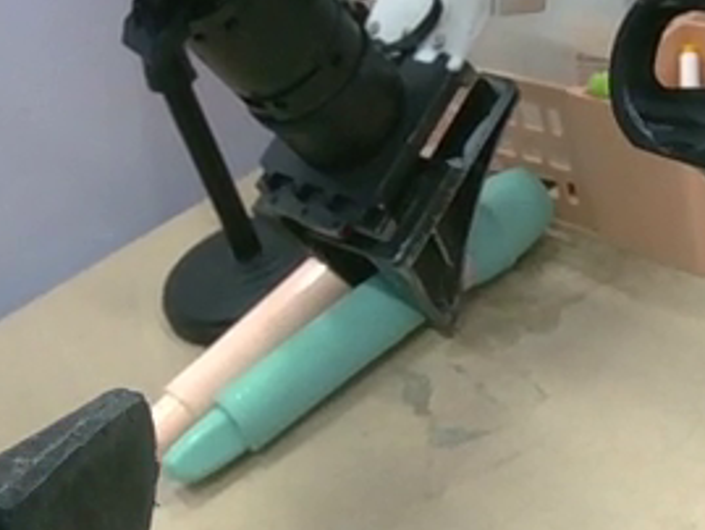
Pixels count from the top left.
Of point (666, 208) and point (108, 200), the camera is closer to point (666, 208).
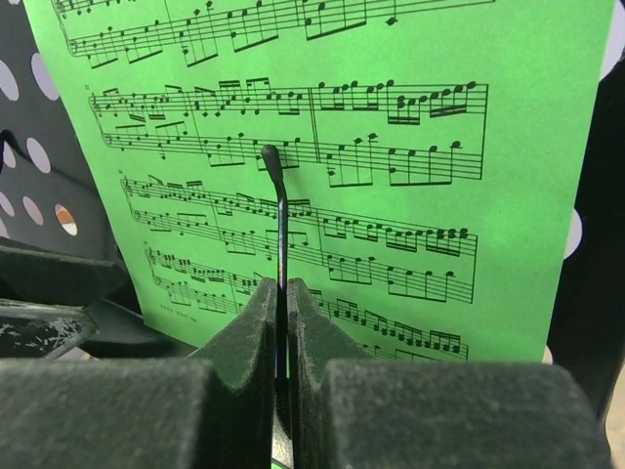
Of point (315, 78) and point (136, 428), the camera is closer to point (136, 428).
